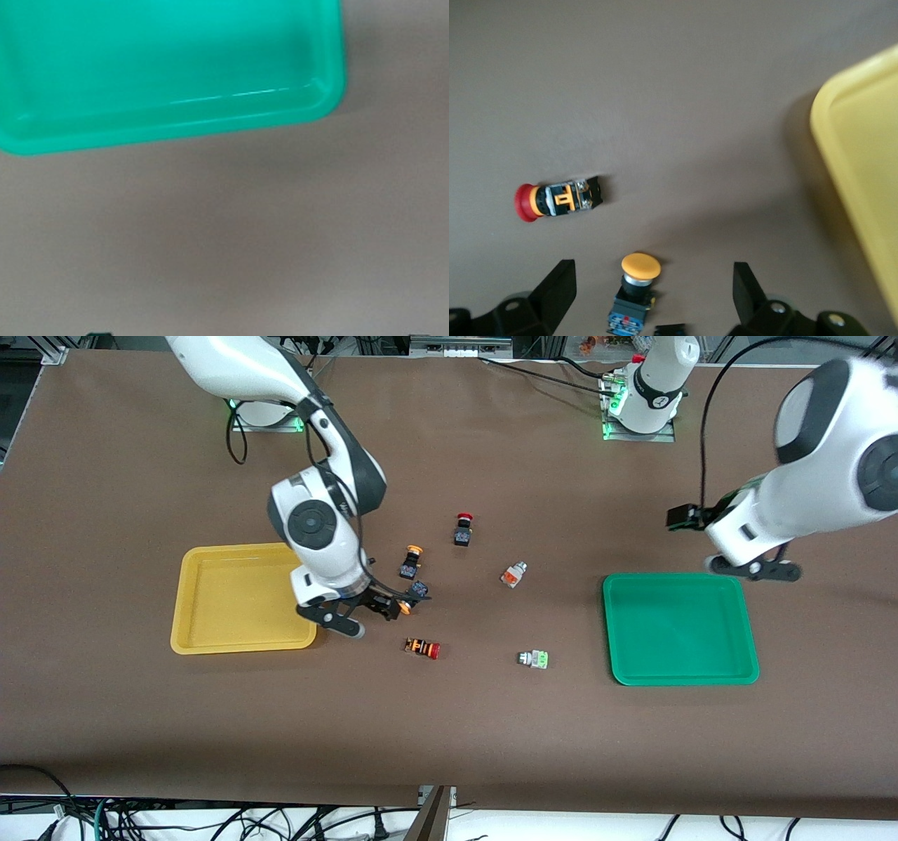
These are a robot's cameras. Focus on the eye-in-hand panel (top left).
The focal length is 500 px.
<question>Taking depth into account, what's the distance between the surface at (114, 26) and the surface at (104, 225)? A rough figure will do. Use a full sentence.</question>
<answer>The 3D distance between the surface at (114, 26) and the surface at (104, 225) comes to 209 mm.</answer>
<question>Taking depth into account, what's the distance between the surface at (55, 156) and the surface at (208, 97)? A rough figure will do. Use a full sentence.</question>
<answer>The 3D distance between the surface at (55, 156) and the surface at (208, 97) comes to 165 mm.</answer>
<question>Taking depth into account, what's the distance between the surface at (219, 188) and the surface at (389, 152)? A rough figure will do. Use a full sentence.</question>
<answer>The 3D distance between the surface at (219, 188) and the surface at (389, 152) comes to 175 mm.</answer>
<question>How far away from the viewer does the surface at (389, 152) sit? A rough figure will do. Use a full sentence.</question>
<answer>Relative to the camera, the surface at (389, 152) sits at a depth of 475 mm.</answer>
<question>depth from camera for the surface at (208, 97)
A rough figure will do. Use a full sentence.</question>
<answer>The surface at (208, 97) has a depth from the camera of 473 mm.</answer>
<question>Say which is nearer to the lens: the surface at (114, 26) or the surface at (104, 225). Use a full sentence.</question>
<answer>Between the surface at (114, 26) and the surface at (104, 225), the one that comes first in depth is the surface at (114, 26).</answer>
